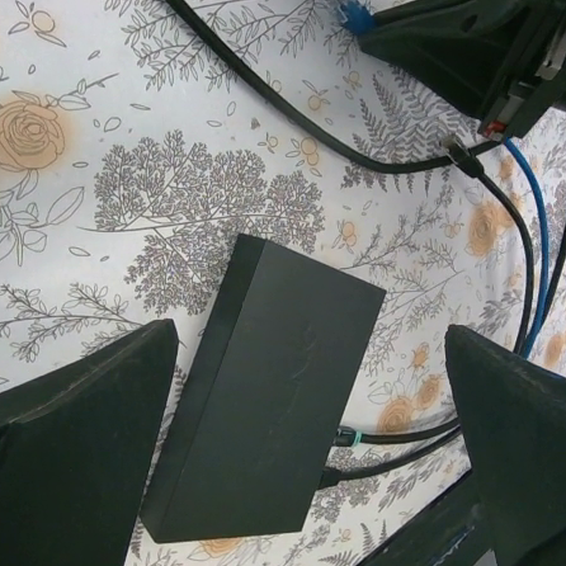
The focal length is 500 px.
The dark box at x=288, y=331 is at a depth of 0.266 m.
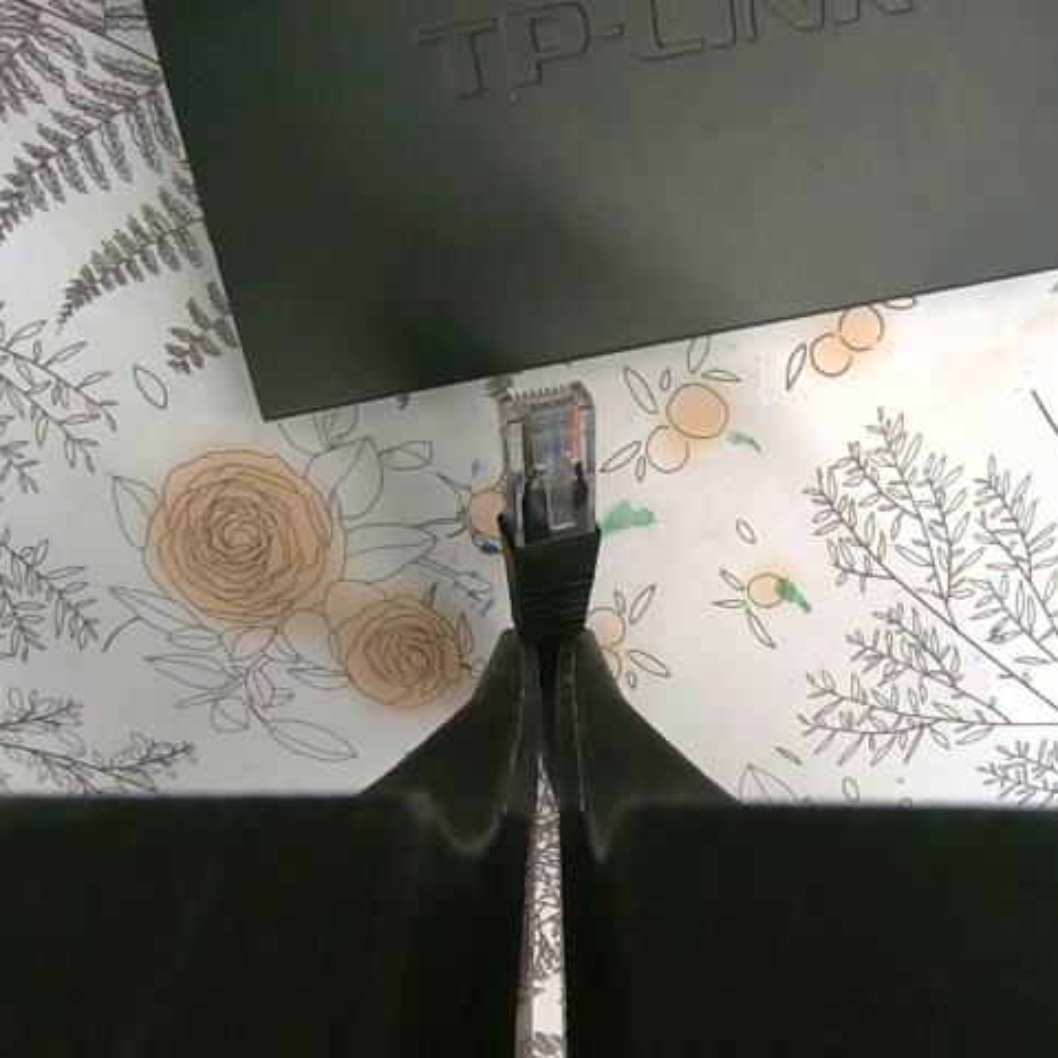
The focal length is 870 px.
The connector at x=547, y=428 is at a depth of 0.114 m.
